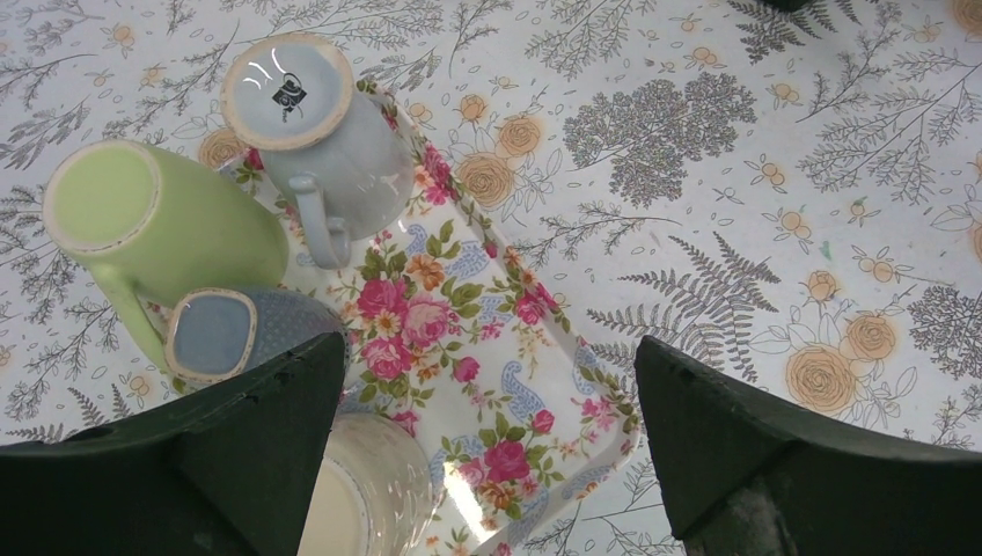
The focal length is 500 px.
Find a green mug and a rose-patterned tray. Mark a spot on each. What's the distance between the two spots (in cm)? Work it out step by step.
Green mug: at (154, 222), depth ≈ 22.3 cm
Rose-patterned tray: at (475, 367), depth ≈ 29.8 cm
Offset across the image ≈ 16.2 cm
Depth offset = 29.8 - 22.3 = 7.5 cm
Straight-line distance = √(offset across the image² + depth offset²) = √(16.2² + 7.5²) = 17.9 cm
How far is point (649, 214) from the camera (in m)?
0.320
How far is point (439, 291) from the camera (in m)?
0.310
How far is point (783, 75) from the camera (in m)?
0.339
